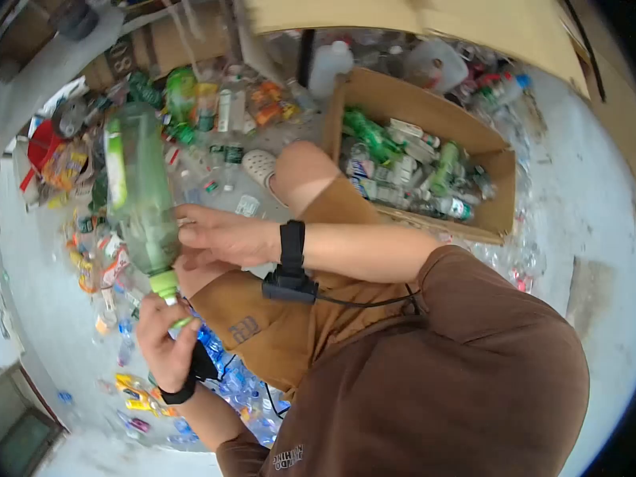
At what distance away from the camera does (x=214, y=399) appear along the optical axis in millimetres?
295

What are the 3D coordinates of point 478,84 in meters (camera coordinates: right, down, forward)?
(0.764, -0.695, 0.773)

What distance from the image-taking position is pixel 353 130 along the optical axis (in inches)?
26.70

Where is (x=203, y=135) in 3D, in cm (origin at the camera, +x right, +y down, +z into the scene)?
(-35.6, -32.6, 66.1)

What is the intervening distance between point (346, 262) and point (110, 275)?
914 mm

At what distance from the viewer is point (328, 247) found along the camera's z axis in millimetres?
293

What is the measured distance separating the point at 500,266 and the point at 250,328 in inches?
47.97

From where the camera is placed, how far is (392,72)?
2.194 ft

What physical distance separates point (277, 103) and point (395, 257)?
0.673m

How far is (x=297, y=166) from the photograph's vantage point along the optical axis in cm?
38.1

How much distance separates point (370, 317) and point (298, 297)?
153 millimetres

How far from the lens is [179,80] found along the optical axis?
54.4cm

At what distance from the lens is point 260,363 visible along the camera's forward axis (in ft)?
1.205

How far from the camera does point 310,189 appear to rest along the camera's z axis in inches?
15.06

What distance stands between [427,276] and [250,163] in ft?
2.157

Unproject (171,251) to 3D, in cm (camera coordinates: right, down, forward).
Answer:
(-16.6, 1.6, 24.3)

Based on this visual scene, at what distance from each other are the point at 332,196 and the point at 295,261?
14.6 centimetres

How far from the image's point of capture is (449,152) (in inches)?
29.55
